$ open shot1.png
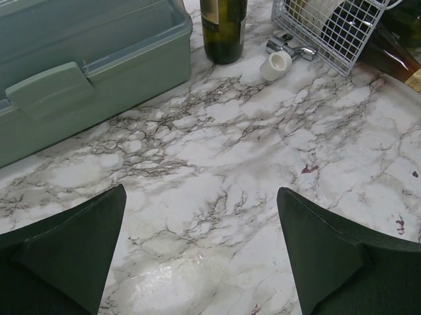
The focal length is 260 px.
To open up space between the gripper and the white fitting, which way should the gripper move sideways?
Left.
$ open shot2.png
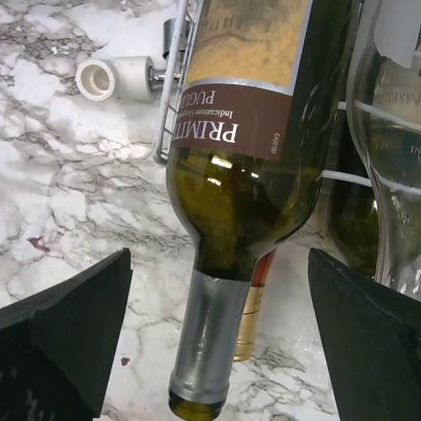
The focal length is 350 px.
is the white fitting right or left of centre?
Left.
